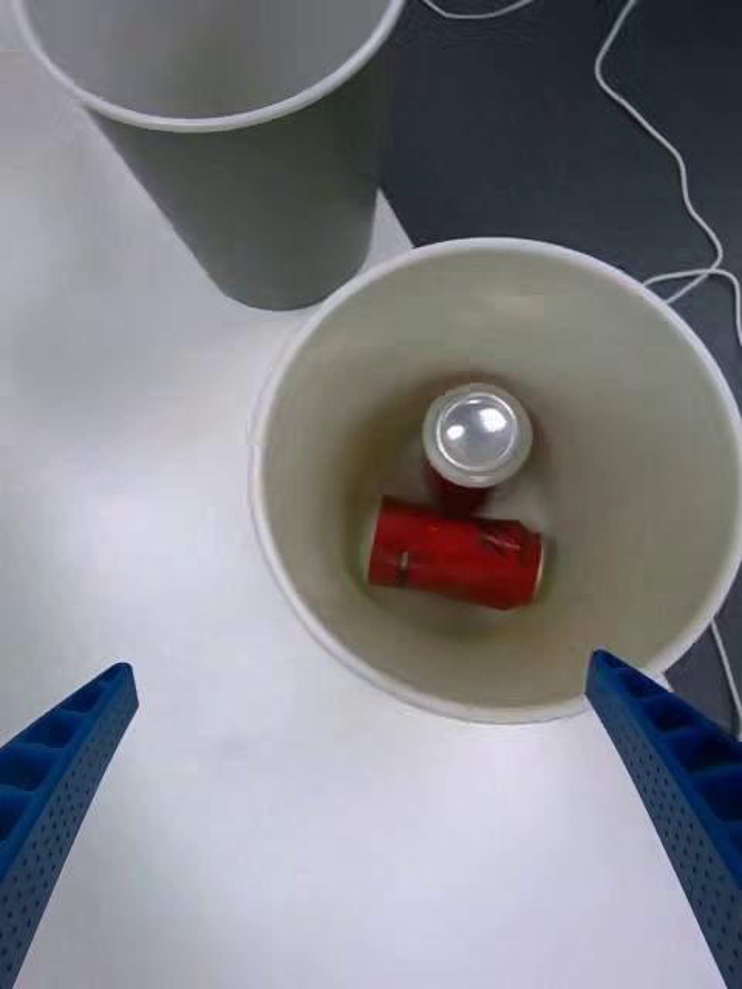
Give me the longest visible dimension of the can @ (498, 564).
12 centimetres.
I'm about to grab the can @ (498, 564). How wide is it?
5 centimetres.
i need the depth for the can @ (498, 564)
41 centimetres.
